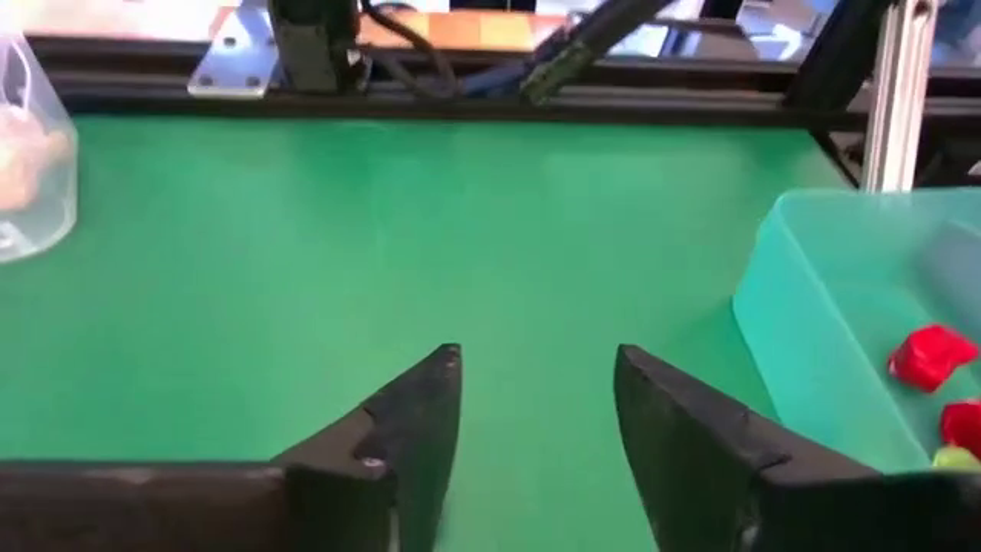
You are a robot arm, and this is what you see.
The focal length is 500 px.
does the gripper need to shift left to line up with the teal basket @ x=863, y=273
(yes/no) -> No.
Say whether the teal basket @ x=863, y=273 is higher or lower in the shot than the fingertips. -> Higher.
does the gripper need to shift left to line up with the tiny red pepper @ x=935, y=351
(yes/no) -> No.
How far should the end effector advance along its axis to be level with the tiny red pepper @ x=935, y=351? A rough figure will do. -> Approximately 11 cm.
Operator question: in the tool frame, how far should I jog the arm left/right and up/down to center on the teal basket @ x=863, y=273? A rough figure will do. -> 19 cm right and 3 cm down.
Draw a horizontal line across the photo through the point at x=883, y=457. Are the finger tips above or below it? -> Above.
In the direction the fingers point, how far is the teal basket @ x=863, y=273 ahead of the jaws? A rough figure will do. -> Approximately 16 cm.
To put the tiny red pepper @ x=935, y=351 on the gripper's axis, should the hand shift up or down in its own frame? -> Down.
